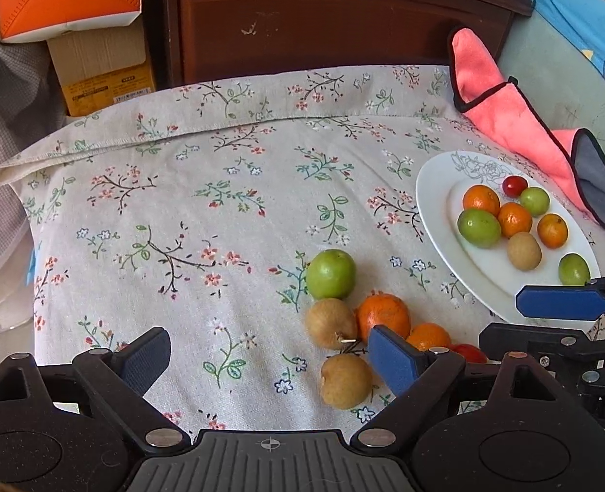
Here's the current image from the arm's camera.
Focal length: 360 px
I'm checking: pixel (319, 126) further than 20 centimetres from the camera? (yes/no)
Yes.
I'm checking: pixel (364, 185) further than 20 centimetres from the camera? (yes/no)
Yes.
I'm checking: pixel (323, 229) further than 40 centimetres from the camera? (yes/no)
No.
